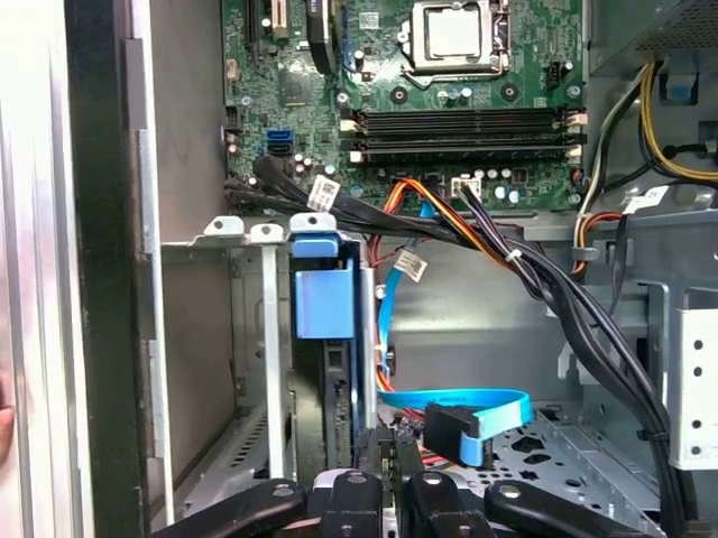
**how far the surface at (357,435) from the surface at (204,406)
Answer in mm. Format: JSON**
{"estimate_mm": 118}

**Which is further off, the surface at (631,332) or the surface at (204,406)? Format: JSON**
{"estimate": "surface at (631,332)"}

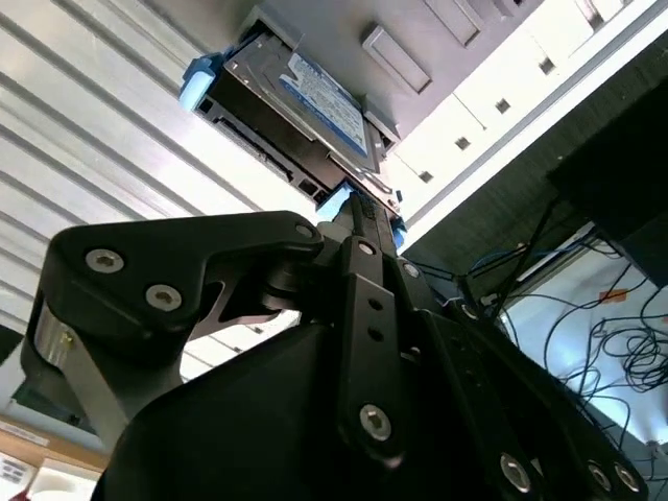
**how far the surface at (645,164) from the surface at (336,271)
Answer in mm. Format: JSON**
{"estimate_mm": 1169}

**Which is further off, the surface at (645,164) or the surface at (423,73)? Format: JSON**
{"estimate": "surface at (645,164)"}

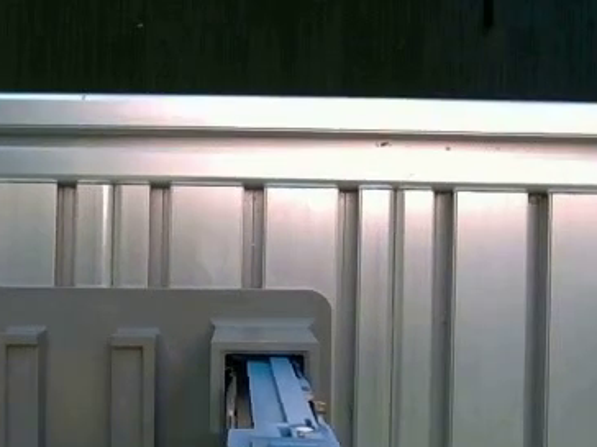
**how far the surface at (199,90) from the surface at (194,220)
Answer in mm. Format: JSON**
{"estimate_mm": 845}

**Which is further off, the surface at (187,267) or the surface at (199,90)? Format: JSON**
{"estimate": "surface at (199,90)"}

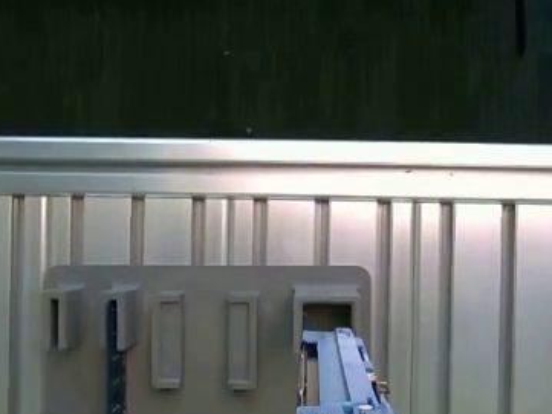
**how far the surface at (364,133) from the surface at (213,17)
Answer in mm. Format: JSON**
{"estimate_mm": 384}

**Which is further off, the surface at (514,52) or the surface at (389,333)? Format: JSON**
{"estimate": "surface at (514,52)"}

